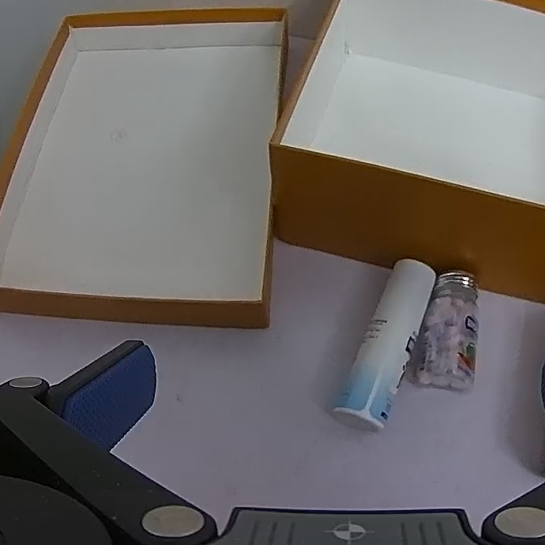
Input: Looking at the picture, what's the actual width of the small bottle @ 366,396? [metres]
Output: Roughly 0.04 metres.
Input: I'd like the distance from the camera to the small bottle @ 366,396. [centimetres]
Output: Roughly 44 centimetres.
